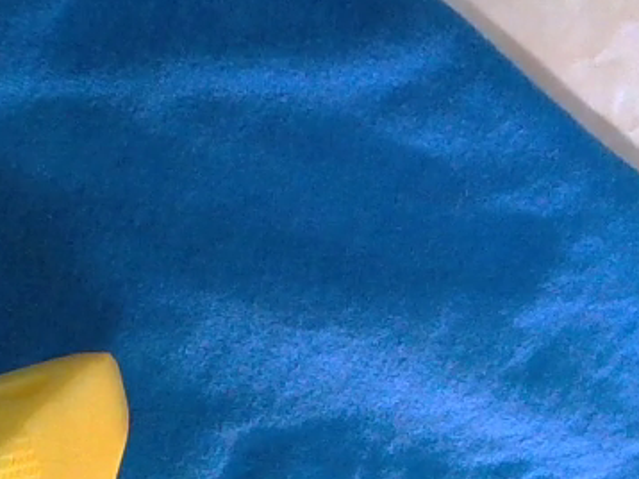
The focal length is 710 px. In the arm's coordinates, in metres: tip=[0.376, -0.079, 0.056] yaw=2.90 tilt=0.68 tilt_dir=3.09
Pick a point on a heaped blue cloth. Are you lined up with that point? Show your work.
Heaped blue cloth: pixel (147, 118)
Going straight down, the gripper lands at: (265, 290)
Offset right in the picture ≈ -0.016 m
Offset up in the picture ≈ 0.033 m
Picture right, in the arm's axes = (cos(yaw), sin(yaw)) = (cos(2.90), sin(2.90)) = (-0.971, 0.239)
Picture up, in the arm's axes = (-sin(yaw), cos(yaw)) = (-0.239, -0.971)
Move = offset right × picture right + offset up × picture up = -0.016 × (-0.971, 0.239) + 0.033 × (-0.239, -0.971) = (0.008, -0.036) m
Target = tip + move = (0.376, -0.079) + (0.008, -0.036) = (0.384, -0.115) m
Distance to move = √(0.008² + (-0.036)²) = 0.037 m
Lined up (within 0.02 m)? 0.037 ≥ 0.02, so no
